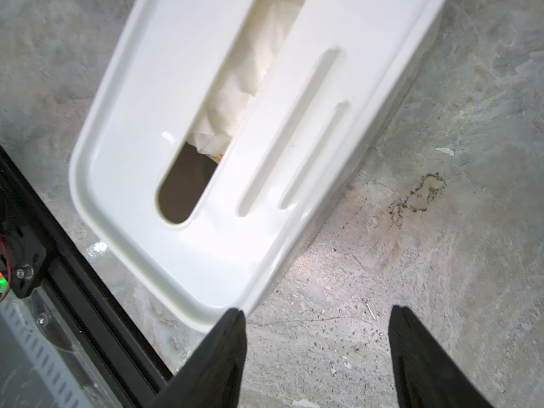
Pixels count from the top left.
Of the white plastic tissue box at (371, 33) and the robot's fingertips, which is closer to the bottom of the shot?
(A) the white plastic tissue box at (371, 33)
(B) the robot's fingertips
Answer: B
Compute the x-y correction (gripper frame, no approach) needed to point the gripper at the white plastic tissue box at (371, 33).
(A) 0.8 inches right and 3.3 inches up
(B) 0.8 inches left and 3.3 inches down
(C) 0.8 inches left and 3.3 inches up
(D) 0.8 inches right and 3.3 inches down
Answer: A
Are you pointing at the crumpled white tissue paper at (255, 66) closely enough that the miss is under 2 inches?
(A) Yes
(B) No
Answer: B
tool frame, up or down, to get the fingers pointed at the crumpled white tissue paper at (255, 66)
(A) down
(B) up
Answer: B
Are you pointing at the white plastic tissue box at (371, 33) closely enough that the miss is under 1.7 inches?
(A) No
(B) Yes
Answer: A
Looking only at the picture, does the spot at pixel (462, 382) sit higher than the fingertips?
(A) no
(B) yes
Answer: A
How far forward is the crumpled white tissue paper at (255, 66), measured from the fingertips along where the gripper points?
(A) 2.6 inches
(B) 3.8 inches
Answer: A
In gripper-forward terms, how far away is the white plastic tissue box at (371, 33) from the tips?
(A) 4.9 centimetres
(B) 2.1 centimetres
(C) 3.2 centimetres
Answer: A
